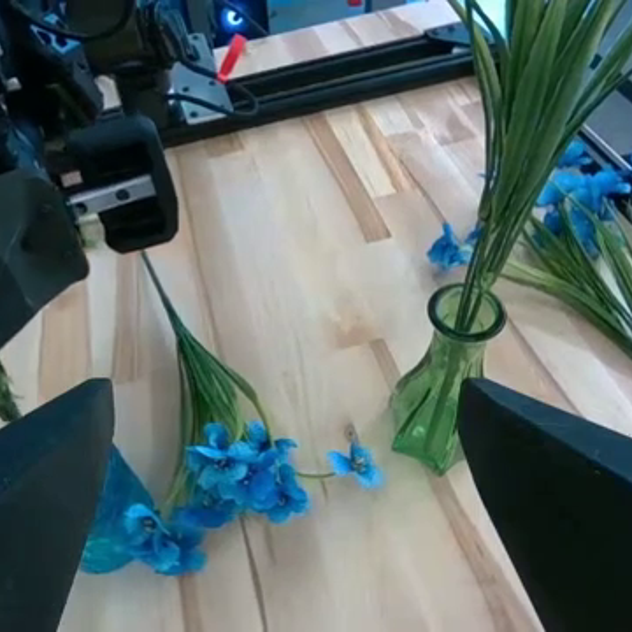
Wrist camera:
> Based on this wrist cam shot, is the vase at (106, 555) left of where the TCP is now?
yep
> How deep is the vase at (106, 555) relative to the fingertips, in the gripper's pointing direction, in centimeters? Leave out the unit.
16.5
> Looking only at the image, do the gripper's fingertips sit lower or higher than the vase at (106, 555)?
higher
